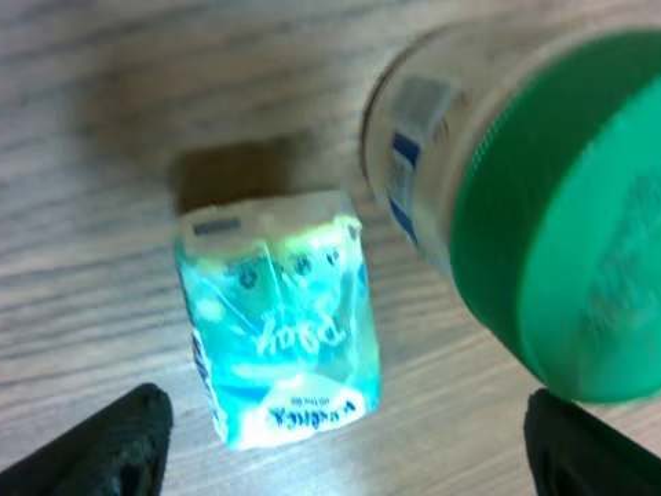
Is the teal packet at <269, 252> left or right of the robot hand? left
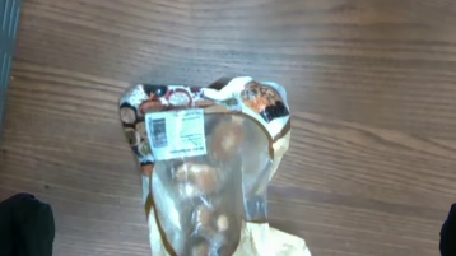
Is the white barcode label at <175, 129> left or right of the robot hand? left
